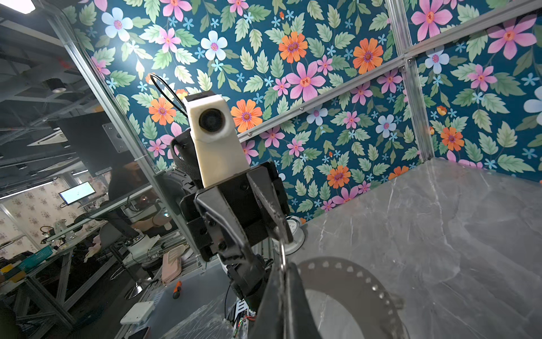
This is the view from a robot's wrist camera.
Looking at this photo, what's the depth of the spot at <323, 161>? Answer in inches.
31.2 inches
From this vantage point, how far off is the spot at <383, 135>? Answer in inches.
31.3 inches
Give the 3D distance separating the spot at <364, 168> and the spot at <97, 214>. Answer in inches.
42.5 inches
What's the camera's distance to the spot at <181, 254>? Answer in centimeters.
88.7 centimeters
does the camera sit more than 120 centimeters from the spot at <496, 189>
nope
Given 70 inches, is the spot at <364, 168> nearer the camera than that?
yep
